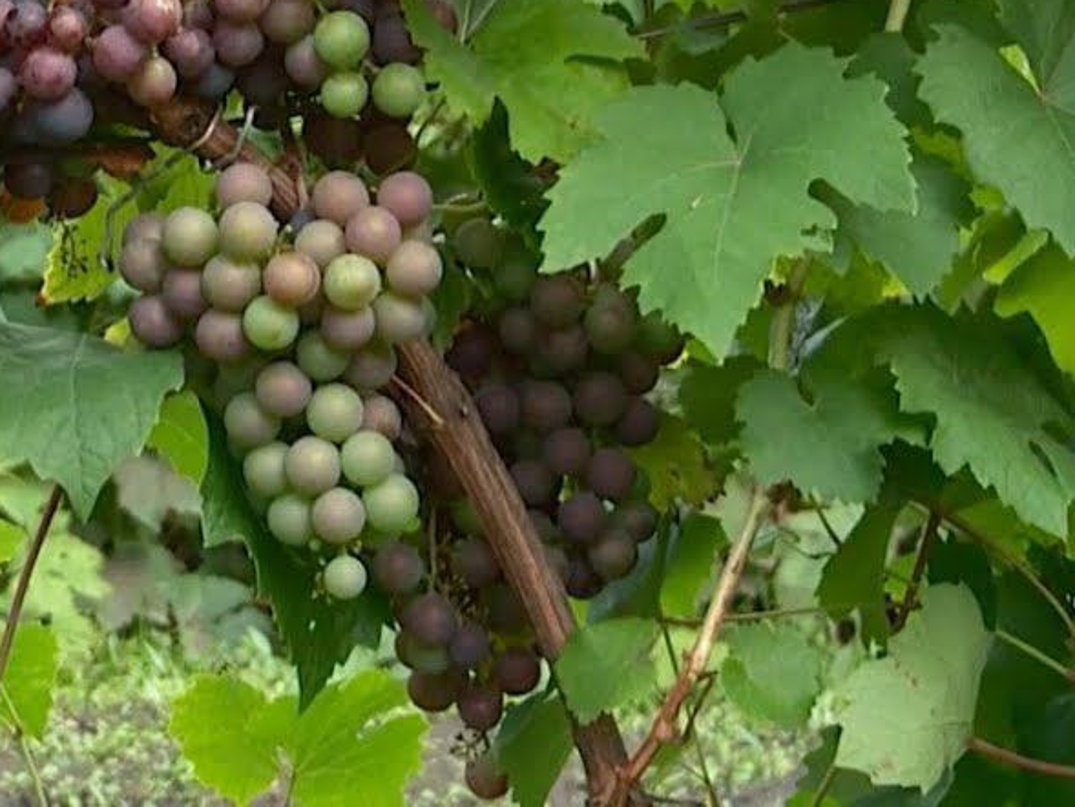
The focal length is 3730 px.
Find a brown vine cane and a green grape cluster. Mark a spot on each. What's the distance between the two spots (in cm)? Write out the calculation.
Brown vine cane: at (455, 451), depth ≈ 121.8 cm
Green grape cluster: at (298, 347), depth ≈ 117.1 cm
Offset across the image ≈ 6.4 cm
Depth offset = 121.8 - 117.1 = 4.7 cm
Distance = sqrt(offset across the image^2 + depth offset^2) = sqrt(6.4^2 + 4.7^2) = 7.9 cm
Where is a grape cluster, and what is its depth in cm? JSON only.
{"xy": [550, 455], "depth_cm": 125.1}
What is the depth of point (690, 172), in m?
1.14
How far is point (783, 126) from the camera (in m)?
1.14
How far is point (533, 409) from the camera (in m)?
1.25
